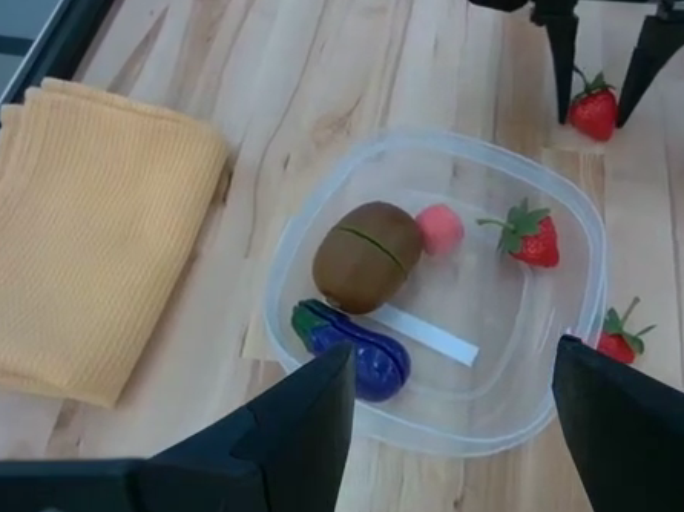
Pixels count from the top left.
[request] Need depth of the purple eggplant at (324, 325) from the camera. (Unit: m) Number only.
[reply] 0.268
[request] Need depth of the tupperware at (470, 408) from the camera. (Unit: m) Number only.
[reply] 0.276
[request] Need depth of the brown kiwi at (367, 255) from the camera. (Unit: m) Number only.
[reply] 0.261
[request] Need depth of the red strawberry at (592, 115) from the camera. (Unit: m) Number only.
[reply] 0.337
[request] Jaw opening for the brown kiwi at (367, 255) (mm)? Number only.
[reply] 64
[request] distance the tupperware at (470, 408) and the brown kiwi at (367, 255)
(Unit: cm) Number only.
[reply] 10.3
